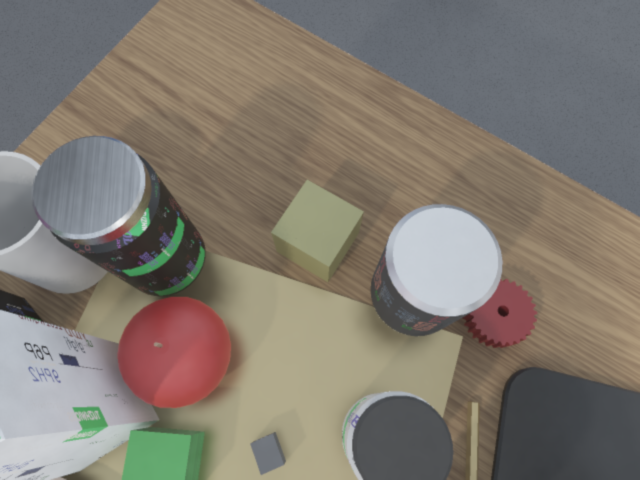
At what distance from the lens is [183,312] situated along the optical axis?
0.346m

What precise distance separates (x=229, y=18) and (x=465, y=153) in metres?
0.274

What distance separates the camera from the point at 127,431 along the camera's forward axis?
34.6 centimetres

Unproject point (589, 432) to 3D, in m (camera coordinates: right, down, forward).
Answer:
(0.204, 0.146, 0.376)

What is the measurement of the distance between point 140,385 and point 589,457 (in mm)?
330

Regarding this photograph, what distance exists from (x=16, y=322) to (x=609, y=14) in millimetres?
1672

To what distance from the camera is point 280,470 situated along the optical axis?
375mm

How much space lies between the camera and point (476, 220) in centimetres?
32.0

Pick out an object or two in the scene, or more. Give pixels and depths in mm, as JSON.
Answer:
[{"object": "block", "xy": [268, 453], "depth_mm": 358}]

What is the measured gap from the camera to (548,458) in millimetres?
370

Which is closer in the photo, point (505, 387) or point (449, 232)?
point (449, 232)

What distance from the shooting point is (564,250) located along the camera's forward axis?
43.0 cm

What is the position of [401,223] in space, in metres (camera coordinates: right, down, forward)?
(0.053, -0.011, 0.321)

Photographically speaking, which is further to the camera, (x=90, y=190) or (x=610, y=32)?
(x=610, y=32)

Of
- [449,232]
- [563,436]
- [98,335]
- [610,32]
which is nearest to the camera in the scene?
[449,232]

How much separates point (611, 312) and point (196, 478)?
1.171ft

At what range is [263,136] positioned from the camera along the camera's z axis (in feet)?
1.524

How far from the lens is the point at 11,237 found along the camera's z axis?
0.398m
